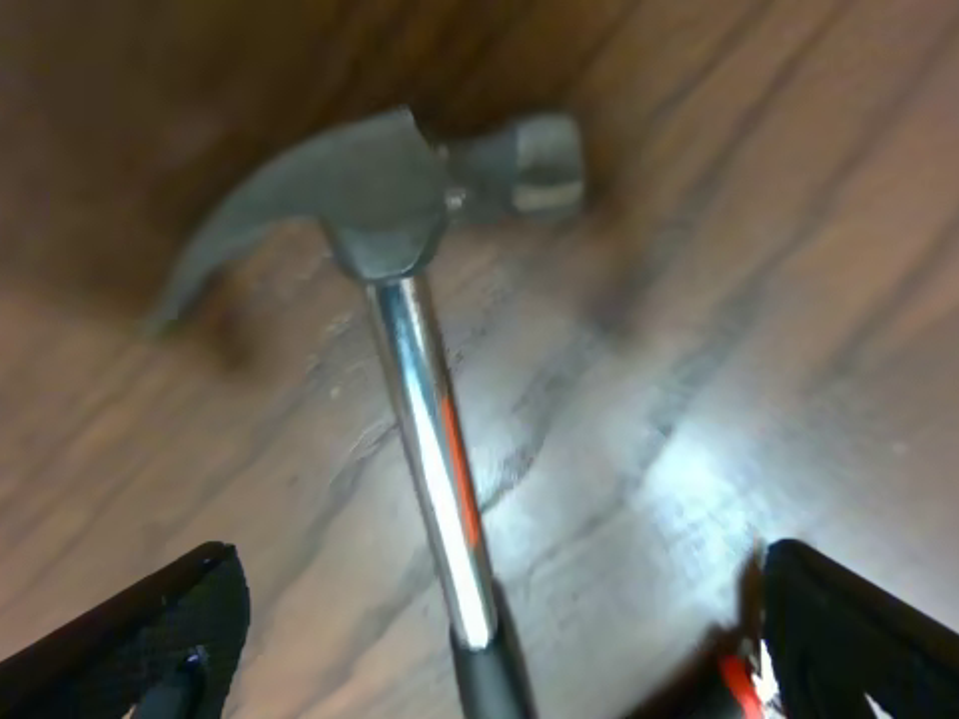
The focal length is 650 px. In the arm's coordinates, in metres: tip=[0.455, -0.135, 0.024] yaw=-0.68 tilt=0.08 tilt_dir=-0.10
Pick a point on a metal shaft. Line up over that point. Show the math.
Metal shaft: at (406, 330)
Spot straight below the gripper: (480, 478)
Error right in the picture: about -0.012 m
Error up in the picture: about 0.031 m
Picture right, in the arm's axes = (cos(yaw), sin(yaw)) = (cos(-0.68), sin(-0.68)) = (0.778, -0.629)
Picture up, in the arm's axes = (-sin(yaw), cos(yaw)) = (0.629, 0.778)
Move = error right * picture right + error up * picture up = -0.012 * (0.778, -0.629) + 0.031 * (0.629, 0.778) = (0.010, 0.032) m
Goal = tip + move = (0.455, -0.135) + (0.010, 0.032) = (0.465, -0.103) m
Length of the move = sqrt(0.010^2 + 0.032^2) = 0.034 m
Already lined up (within 0.02 m)? 0.034 >= 0.02, so no
